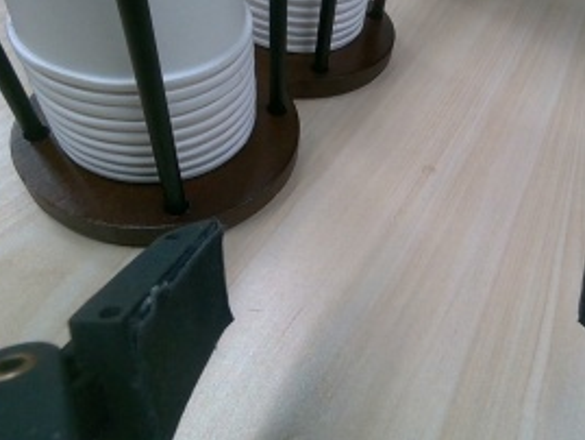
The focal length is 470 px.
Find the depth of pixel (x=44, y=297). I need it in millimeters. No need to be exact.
roughly 162 mm
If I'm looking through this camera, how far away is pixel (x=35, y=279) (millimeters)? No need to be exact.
roughly 166 mm
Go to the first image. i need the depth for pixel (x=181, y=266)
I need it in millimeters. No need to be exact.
roughly 83 mm
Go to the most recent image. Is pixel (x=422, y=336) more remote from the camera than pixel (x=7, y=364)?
yes
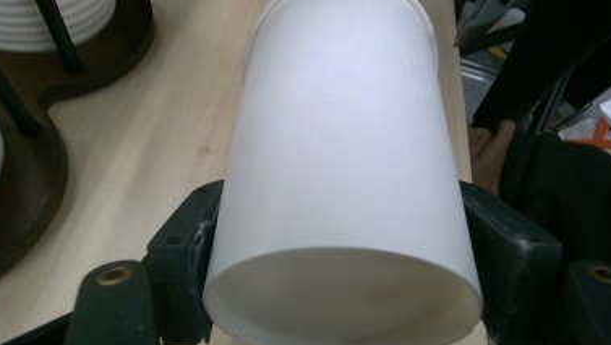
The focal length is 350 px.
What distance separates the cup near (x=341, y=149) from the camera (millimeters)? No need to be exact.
roughly 63 mm
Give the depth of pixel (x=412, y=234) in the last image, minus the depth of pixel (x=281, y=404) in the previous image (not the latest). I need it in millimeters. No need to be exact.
-86 mm
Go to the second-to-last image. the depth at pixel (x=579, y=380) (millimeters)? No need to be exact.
roughly 149 mm
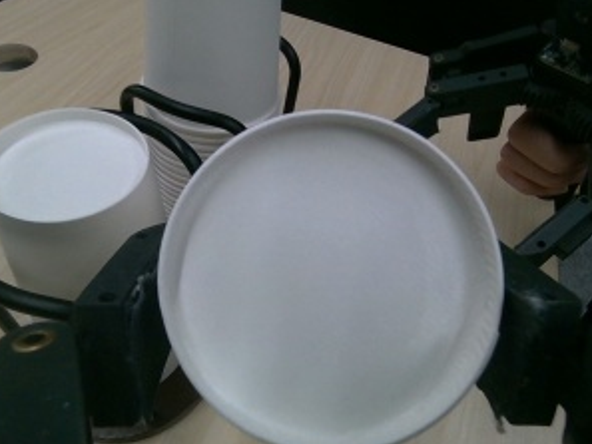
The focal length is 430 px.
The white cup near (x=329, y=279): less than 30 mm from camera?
no
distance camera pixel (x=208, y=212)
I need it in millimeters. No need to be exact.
roughly 74 mm
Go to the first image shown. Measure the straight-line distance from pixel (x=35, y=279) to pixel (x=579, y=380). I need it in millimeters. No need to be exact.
roughly 184 mm
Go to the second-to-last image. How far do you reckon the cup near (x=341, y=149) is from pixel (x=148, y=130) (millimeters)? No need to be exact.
roughly 139 mm
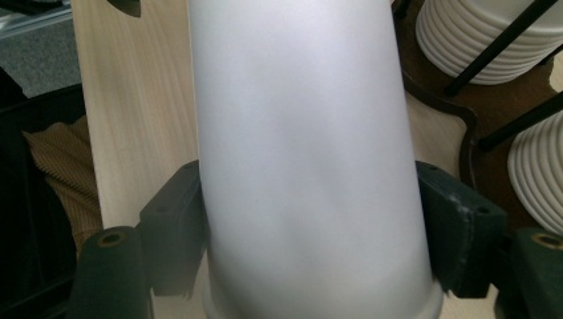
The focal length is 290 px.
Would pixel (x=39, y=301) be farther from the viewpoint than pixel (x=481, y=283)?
yes
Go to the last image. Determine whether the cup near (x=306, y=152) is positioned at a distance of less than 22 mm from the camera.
no
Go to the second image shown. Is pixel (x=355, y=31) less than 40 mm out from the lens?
no
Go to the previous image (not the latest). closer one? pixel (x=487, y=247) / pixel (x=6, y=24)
pixel (x=487, y=247)
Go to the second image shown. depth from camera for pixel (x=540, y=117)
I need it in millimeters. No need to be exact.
roughly 1221 mm
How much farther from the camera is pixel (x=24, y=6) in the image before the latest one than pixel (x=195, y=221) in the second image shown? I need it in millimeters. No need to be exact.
378 mm
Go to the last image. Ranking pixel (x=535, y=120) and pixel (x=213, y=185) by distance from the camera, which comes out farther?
pixel (x=535, y=120)
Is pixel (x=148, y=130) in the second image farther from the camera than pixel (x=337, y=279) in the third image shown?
yes
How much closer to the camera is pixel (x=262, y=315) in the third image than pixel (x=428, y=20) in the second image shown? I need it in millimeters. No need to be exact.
25 mm
